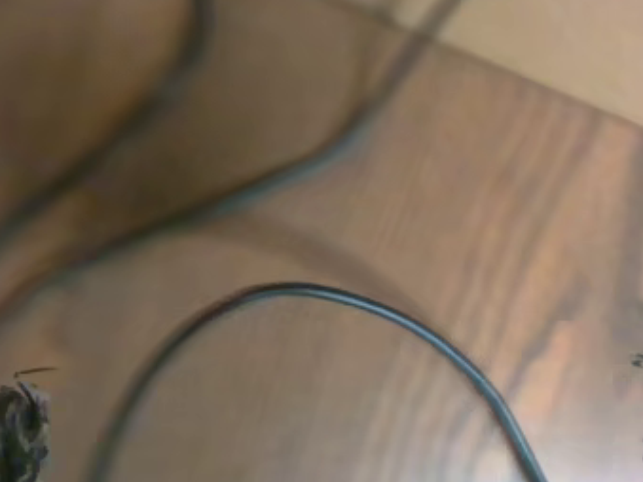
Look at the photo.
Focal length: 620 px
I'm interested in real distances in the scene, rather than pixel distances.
The Euclidean distance from the spot at pixel x=97, y=179 to the spot at pixel x=551, y=205 measures 18.7 cm.
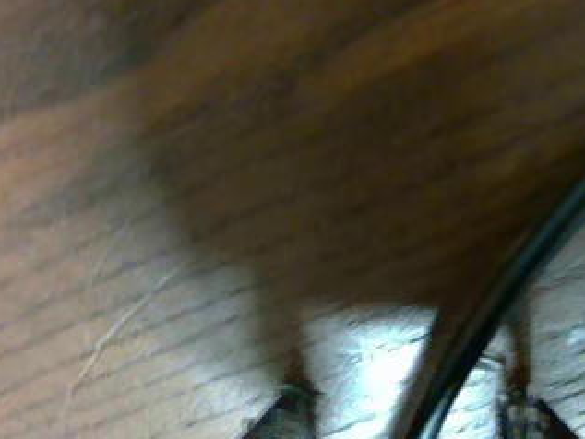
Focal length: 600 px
The Euclidean distance from the spot at pixel x=137, y=187 to the spot at pixel x=238, y=233 measures 1.5 cm.
